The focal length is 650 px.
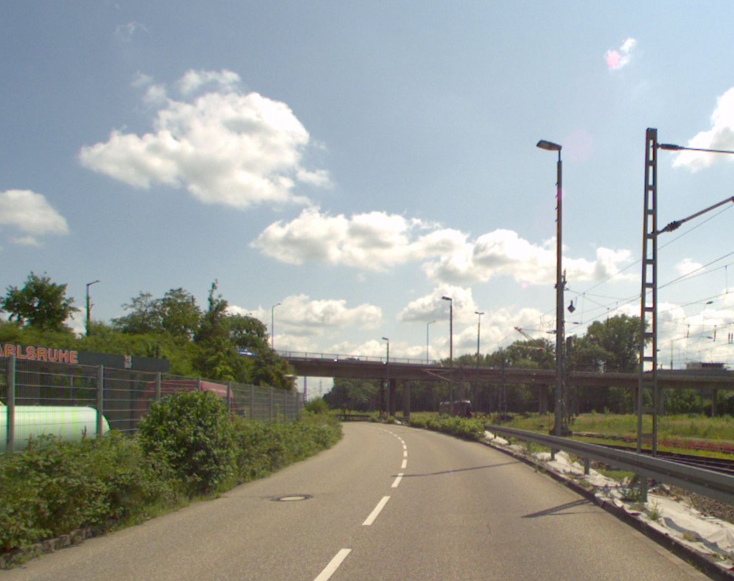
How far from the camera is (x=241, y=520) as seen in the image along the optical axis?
9180mm

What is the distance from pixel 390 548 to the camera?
683 cm

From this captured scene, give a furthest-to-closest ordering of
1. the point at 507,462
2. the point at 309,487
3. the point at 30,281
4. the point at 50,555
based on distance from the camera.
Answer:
1. the point at 30,281
2. the point at 507,462
3. the point at 309,487
4. the point at 50,555

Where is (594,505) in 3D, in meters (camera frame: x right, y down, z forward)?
(3.54, 3.25, 9.25)

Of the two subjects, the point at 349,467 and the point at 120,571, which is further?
the point at 349,467

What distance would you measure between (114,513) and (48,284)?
241ft

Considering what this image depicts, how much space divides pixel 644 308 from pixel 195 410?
8955mm

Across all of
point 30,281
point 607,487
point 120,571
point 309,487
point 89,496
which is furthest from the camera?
point 30,281

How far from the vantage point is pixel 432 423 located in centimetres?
4838

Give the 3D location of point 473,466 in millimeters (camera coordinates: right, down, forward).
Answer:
(2910, 4645, 16837)

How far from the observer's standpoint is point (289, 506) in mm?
10493

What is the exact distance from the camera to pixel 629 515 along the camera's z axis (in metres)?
7.84

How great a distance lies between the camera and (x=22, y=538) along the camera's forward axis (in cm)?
732

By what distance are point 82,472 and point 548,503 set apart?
21.8 ft

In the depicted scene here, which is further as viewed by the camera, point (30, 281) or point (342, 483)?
point (30, 281)

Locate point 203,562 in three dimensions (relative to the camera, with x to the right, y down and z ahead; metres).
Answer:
(-1.65, 2.75, 6.63)

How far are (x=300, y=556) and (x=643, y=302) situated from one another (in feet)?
29.8

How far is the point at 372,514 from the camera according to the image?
9295mm

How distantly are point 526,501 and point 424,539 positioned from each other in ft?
11.3

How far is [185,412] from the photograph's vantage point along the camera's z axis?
1234 centimetres

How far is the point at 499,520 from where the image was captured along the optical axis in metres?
8.29

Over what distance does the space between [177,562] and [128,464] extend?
138 inches

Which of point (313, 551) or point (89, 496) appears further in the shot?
point (89, 496)
